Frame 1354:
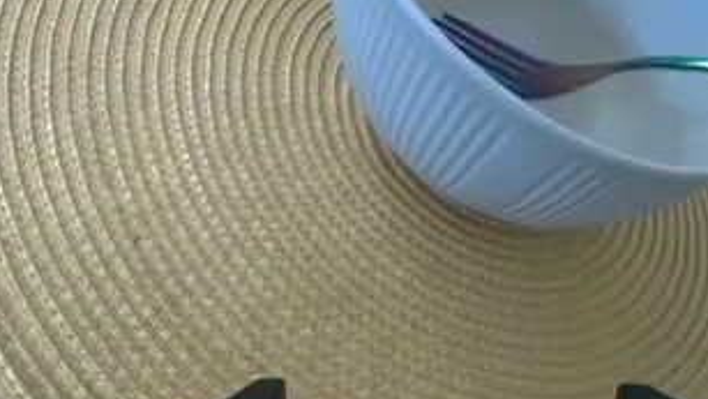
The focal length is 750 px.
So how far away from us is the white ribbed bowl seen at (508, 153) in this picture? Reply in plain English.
Looking through the camera, the white ribbed bowl seen at (508, 153) is about 0.192m away.
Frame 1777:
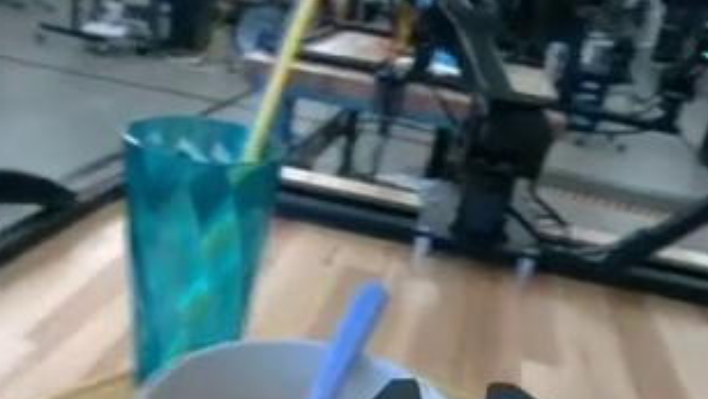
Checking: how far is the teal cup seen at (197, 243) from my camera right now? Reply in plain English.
The photo places the teal cup seen at (197, 243) at a depth of 0.420m.
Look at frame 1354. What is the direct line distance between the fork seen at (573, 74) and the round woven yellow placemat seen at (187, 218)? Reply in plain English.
Going straight from the fork seen at (573, 74) to the round woven yellow placemat seen at (187, 218) covers 0.157m.
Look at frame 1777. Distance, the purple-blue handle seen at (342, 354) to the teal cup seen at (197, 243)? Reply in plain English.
distance from the purple-blue handle seen at (342, 354) to the teal cup seen at (197, 243) is roughly 0.102m
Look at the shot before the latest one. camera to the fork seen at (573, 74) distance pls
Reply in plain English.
Judging by eye, the fork seen at (573, 74) is 0.287m from the camera.
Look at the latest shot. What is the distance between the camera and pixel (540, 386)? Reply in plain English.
The depth of pixel (540, 386) is 0.544m.
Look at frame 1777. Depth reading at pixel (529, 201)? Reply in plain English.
In camera coordinates, pixel (529, 201) has a depth of 0.825m.
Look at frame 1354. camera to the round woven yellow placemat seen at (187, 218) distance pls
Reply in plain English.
The camera is separated from the round woven yellow placemat seen at (187, 218) by 0.215m.
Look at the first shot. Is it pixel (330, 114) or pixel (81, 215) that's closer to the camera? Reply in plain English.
Weighing pixel (330, 114) against pixel (81, 215) for camera distance, the nearer is pixel (81, 215).
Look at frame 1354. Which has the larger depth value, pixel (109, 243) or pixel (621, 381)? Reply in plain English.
Of the two, pixel (109, 243) and pixel (621, 381), the farther is pixel (621, 381).
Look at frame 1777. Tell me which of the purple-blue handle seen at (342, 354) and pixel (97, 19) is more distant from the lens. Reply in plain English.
In terms of distance to the camera, between the purple-blue handle seen at (342, 354) and pixel (97, 19) the larger belongs to pixel (97, 19).
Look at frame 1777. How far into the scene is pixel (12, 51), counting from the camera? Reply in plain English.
The distance from the camera to pixel (12, 51) is 5.030m.
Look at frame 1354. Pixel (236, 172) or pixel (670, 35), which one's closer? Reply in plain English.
For pixel (670, 35) versus pixel (236, 172), closer to the camera is pixel (236, 172).
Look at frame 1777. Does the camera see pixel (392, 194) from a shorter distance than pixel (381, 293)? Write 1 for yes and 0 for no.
0
